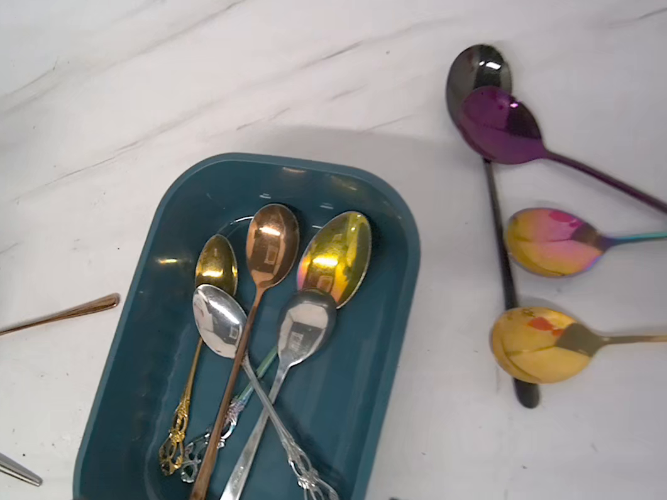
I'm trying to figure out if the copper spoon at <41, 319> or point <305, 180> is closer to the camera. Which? point <305, 180>
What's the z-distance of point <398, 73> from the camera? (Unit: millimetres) 339 mm
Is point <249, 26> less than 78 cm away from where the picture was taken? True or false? true
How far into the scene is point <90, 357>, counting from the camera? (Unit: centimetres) 31 cm
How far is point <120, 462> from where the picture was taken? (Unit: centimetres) 25 cm
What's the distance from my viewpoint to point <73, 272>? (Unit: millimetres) 337 mm
